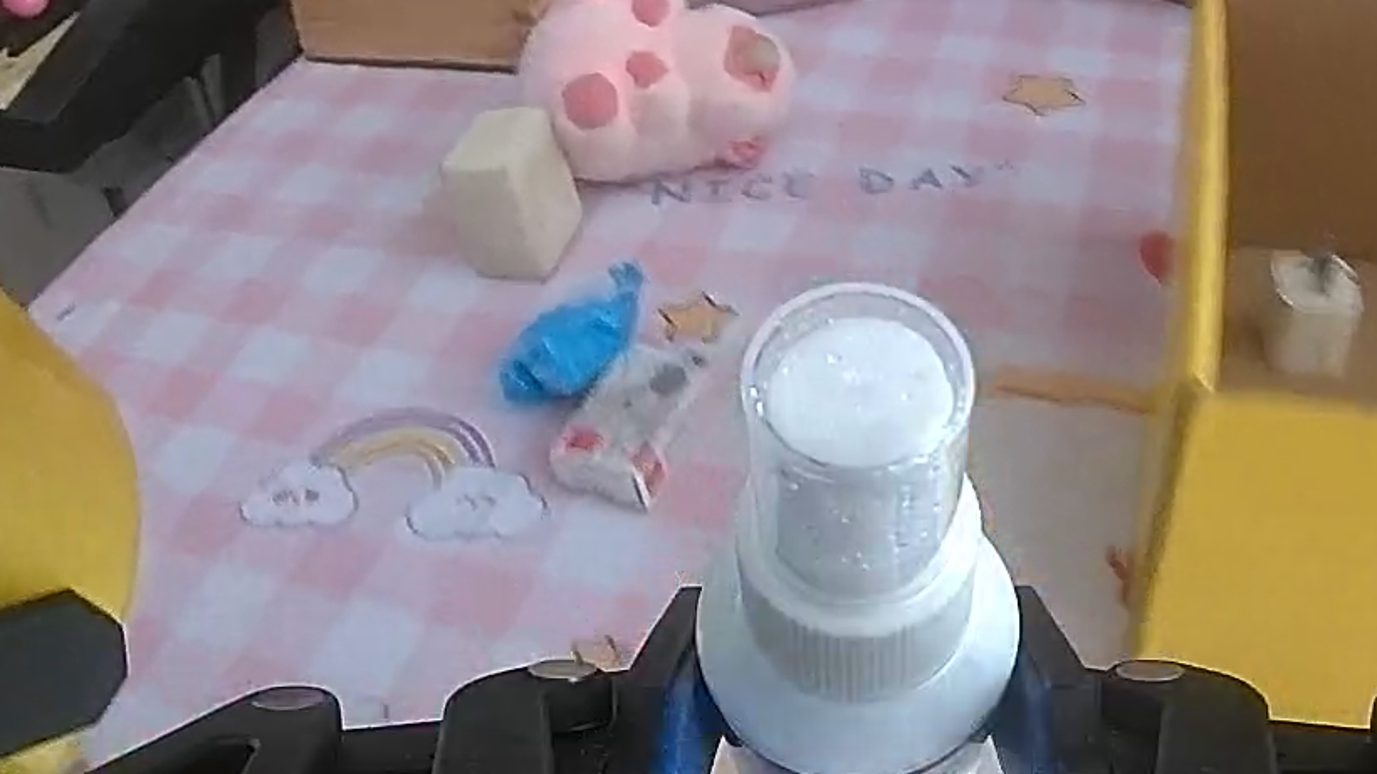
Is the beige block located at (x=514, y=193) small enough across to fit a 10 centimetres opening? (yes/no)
yes
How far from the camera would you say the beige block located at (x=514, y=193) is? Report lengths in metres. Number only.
0.437
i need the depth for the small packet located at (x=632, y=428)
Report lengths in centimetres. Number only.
38.1
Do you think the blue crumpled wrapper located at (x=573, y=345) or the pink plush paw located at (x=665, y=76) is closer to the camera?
blue crumpled wrapper
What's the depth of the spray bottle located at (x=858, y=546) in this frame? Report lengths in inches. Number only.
3.5
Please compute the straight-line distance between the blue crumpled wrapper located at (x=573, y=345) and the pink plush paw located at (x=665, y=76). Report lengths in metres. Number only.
0.123
